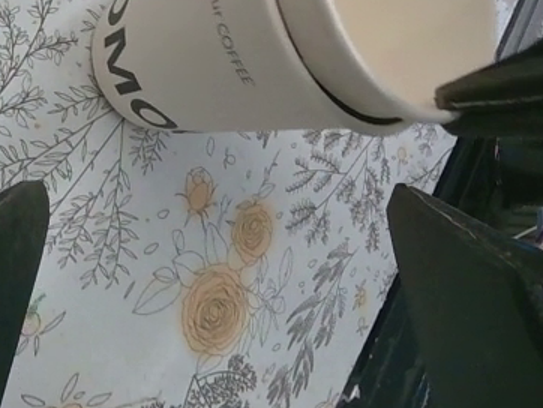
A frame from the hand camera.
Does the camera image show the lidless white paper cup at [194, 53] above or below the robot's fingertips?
above
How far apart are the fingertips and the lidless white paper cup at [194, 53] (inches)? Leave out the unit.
1.9
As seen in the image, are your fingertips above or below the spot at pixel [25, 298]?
above
